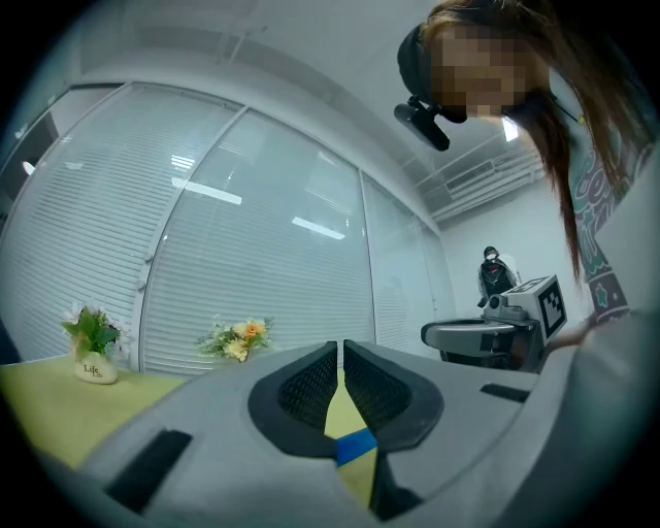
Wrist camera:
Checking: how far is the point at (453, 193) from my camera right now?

About 2073 millimeters

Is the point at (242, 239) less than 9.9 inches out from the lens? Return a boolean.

False

